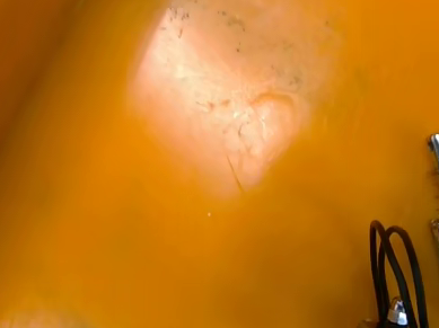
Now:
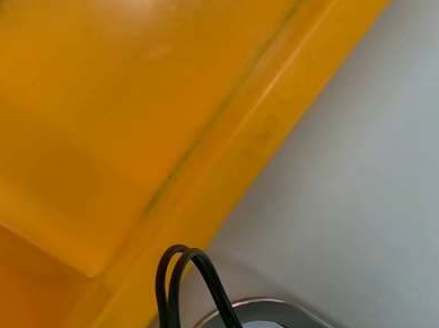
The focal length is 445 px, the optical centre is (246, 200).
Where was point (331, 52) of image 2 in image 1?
out of view
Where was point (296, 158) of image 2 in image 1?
out of view
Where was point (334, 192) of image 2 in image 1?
out of view
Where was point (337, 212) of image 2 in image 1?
out of view
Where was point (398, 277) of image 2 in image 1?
out of view
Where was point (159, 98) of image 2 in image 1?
out of view
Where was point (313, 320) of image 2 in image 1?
out of view
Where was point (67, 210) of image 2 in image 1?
out of view
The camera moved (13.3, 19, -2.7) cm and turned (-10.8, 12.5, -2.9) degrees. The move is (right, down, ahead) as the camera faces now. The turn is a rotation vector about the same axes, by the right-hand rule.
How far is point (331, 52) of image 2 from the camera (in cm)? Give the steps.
Same point in image 1: out of view, so can't triangulate
Depth: about 14.4 cm
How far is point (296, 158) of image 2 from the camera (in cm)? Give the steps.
Same point in image 1: out of view, so can't triangulate
Depth: about 22.1 cm
